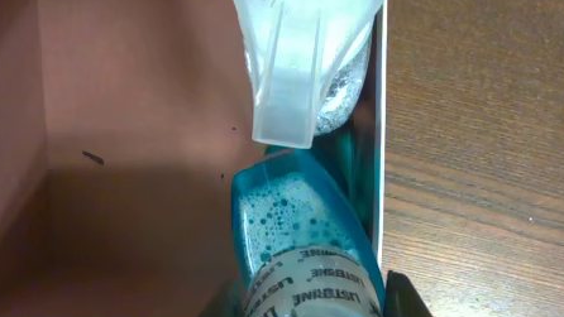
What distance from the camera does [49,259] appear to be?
0.863ft

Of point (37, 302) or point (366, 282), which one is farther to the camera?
point (37, 302)

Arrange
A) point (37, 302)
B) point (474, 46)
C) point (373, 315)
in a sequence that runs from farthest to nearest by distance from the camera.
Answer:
point (474, 46), point (37, 302), point (373, 315)

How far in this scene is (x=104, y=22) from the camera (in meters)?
0.247

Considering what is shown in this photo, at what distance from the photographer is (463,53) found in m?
0.242

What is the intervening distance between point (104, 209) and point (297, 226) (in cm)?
18.8

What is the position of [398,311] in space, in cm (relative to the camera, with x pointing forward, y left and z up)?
(7.5, -2.2, -2.8)

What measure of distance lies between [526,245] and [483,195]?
4.4cm

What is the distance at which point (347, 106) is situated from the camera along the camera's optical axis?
15.3 centimetres

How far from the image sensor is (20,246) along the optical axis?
0.235 m

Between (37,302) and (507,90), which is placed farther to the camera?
(507,90)

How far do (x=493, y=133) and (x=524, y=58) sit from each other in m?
0.048

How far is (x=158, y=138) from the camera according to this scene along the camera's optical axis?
0.837ft

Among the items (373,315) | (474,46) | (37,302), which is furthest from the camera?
(474,46)

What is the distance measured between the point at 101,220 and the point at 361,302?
22.5 cm

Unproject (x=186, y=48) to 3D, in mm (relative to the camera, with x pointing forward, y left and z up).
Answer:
(247, 57, 66)

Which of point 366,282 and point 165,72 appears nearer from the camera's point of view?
point 366,282

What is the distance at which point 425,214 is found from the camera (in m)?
0.255

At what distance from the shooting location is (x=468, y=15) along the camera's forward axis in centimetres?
23.9

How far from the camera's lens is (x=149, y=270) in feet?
0.871

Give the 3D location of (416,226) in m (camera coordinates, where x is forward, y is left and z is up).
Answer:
(0.256, -0.085, -0.043)

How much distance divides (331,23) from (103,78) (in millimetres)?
207

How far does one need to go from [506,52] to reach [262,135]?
0.216 meters
